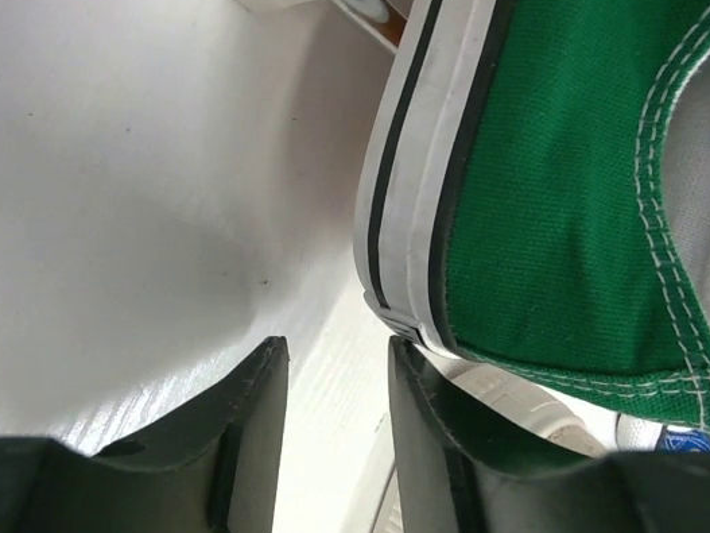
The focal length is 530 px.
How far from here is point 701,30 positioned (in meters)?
0.10

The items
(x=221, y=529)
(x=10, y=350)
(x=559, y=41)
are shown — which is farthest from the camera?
(x=10, y=350)

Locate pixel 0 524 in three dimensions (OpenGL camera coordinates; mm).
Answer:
(-22, -16, -31)

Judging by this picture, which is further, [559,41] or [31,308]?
[31,308]

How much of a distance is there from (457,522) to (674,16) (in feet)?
0.32

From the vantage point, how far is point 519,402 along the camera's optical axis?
0.711 feet

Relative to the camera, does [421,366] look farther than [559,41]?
Yes

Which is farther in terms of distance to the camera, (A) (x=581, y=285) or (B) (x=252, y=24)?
(B) (x=252, y=24)

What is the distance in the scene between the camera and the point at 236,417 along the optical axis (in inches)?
3.42

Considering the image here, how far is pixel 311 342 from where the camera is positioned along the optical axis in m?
0.17

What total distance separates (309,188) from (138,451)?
4.02 inches

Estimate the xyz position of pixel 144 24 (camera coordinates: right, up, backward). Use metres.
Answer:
(-0.047, 0.054, -0.118)

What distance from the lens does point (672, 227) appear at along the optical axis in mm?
105

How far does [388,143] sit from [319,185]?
54 millimetres

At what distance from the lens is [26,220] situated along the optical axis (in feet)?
0.37

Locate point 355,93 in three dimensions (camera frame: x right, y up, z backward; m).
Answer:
(0.000, 0.052, -0.160)

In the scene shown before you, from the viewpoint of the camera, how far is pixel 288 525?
0.19 m

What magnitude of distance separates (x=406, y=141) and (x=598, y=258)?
43 mm

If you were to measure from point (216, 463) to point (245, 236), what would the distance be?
3.46 inches

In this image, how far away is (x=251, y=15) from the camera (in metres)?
0.13

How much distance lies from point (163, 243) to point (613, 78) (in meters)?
0.11

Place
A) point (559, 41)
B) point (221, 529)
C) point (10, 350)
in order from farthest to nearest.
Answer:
point (10, 350) > point (559, 41) > point (221, 529)

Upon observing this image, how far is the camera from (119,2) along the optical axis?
11.3 cm
